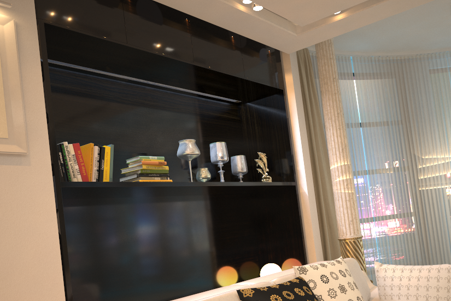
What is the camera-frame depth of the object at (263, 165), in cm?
450.2
